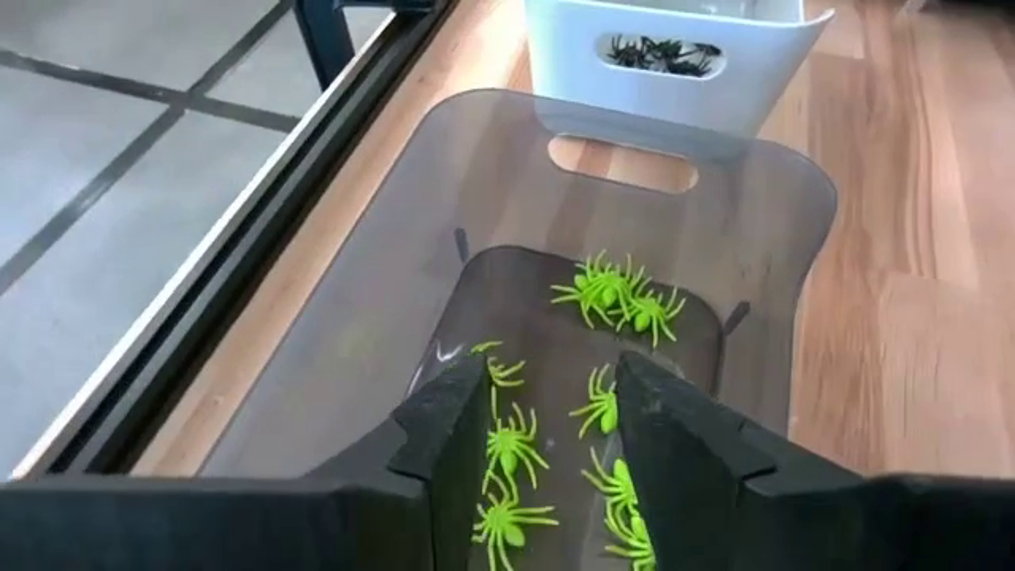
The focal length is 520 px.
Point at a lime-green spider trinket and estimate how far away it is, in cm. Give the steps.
Location: (614, 484)
Edge pixels: (591, 449), (633, 512)
Size in pixels = √((633 - 591)² + (512 - 449)²) = 76 px
Physical size ≈ 2.6 cm
Distance from the camera = focal length × physical size / size in pixels = 520 × 2.6 / 76 = 17.8 cm
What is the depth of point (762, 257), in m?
0.19
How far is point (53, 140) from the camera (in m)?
1.68
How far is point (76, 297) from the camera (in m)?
1.32
